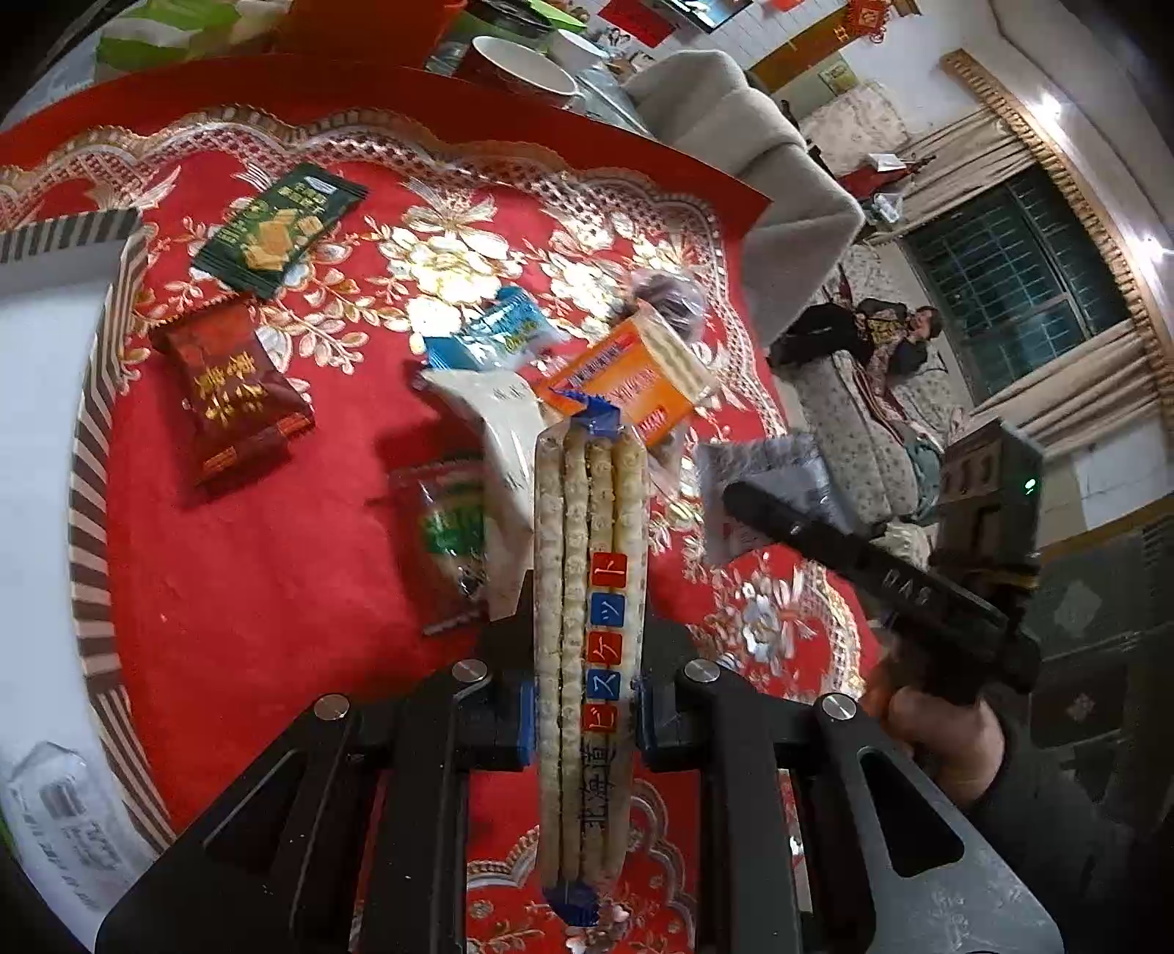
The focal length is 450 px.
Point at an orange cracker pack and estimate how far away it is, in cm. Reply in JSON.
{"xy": [632, 375], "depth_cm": 21.9}
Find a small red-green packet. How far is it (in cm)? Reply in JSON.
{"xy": [448, 536], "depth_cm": 16.3}
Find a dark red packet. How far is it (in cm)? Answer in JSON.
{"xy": [232, 393], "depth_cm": 12.1}
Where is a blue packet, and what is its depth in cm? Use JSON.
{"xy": [492, 331], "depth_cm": 20.3}
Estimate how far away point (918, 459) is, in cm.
203.8
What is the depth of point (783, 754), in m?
0.064
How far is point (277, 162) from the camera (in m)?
0.170
